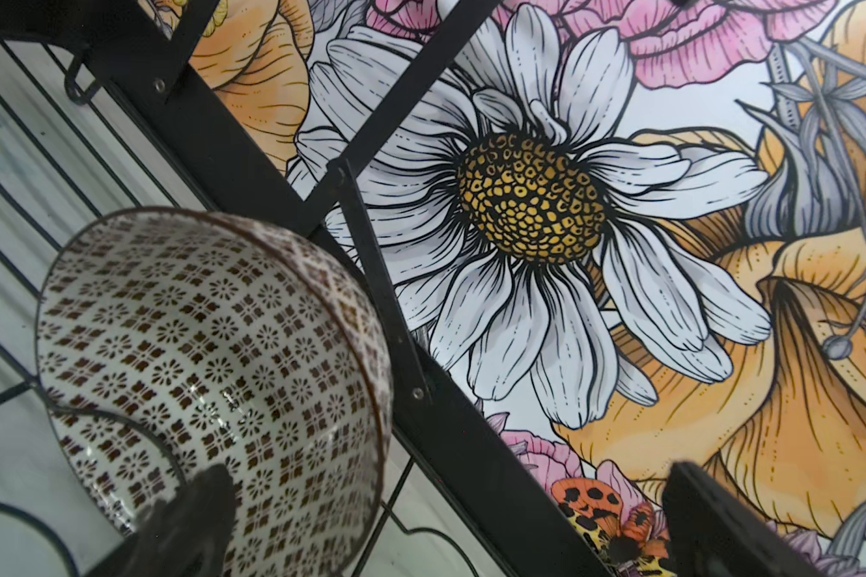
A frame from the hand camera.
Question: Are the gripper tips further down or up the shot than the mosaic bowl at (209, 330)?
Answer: Down

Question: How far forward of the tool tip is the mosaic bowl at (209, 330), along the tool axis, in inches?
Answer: Approx. 3.1 inches

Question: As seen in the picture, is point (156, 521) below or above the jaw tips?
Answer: Below

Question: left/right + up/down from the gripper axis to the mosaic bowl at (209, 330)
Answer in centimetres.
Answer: Left 9.4 centimetres; down 2.1 centimetres

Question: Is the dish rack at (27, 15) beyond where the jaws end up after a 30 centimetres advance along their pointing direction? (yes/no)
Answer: No

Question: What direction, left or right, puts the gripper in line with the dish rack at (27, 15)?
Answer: Left

